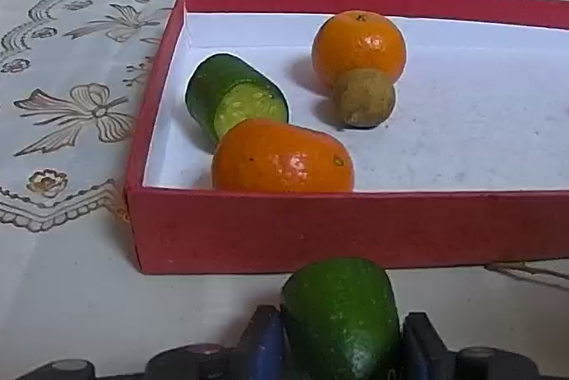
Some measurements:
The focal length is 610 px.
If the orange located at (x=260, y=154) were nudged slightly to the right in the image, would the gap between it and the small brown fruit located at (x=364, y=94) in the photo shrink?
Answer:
yes
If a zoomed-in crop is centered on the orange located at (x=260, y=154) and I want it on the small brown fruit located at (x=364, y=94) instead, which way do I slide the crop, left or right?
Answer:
right
